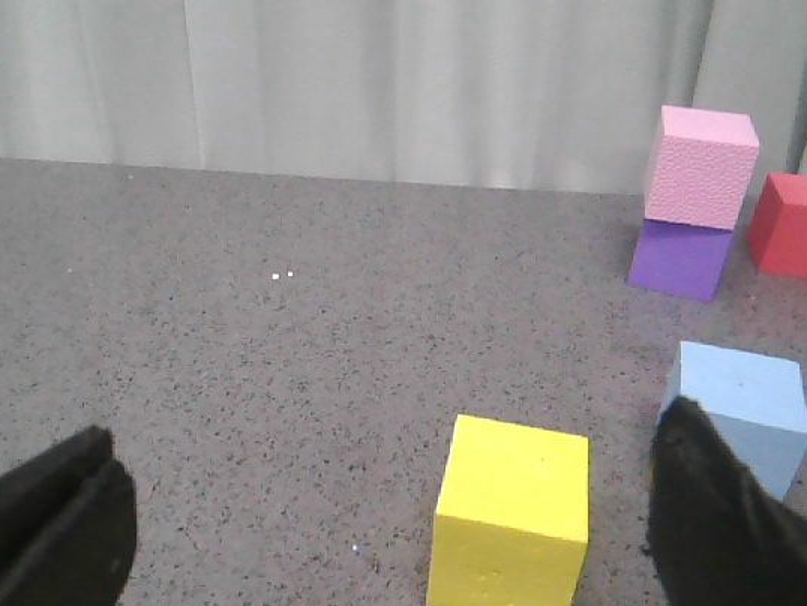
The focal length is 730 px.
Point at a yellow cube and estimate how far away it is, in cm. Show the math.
Position in the image: (510, 524)
Edges: (437, 510), (587, 540)
Size in pixels = sqrt((587 - 437)^2 + (540 - 510)^2) = 153 px
Real size: about 5.9 cm
Depth = focal length * real size / size in pixels = 730 * 5.9 / 153 = 28.2 cm
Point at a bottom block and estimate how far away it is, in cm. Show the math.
Position in the image: (677, 258)
Edges: (636, 247), (722, 267)
Size in pixels = sqrt((722 - 636)^2 + (267 - 247)^2) = 88 px
Real size: about 6.0 cm
Depth = focal length * real size / size in pixels = 730 * 6.0 / 88 = 49.8 cm
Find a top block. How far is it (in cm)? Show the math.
Position in the image: (704, 153)
Edges: (694, 223), (709, 112)
Size in pixels = sqrt((709 - 694)^2 + (223 - 112)^2) = 112 px
Real size: about 7.9 cm
Depth = focal length * real size / size in pixels = 730 * 7.9 / 112 = 51.5 cm
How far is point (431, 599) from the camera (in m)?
0.323
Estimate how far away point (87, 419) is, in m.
0.416
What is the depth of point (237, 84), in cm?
65.9
